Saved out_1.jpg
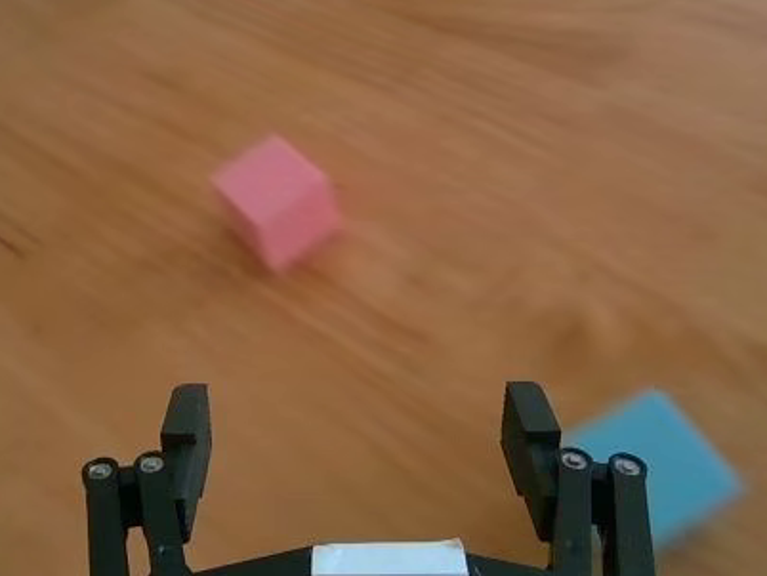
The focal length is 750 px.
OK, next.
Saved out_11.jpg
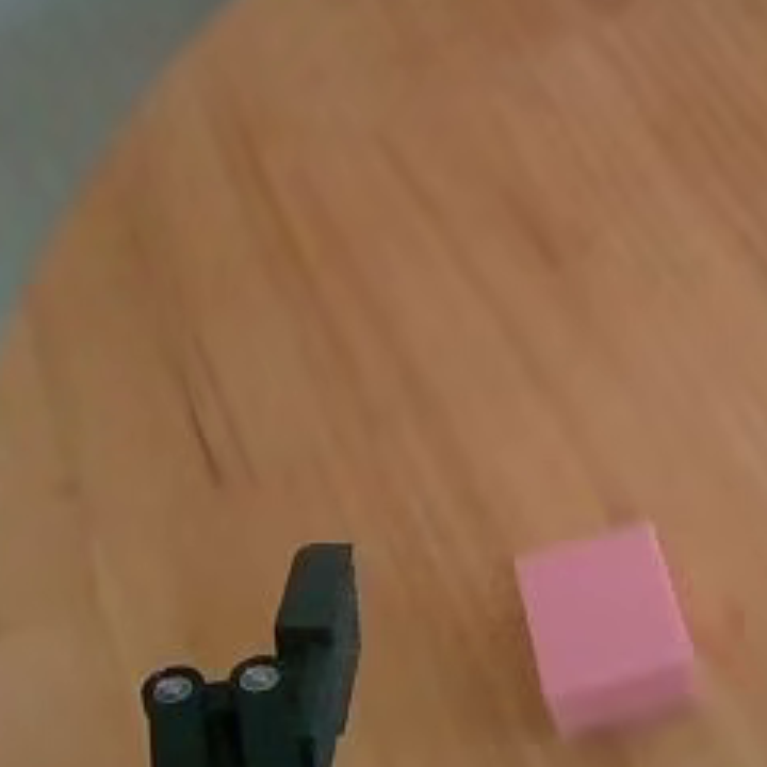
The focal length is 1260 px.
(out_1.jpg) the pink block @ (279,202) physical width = 3.5 cm
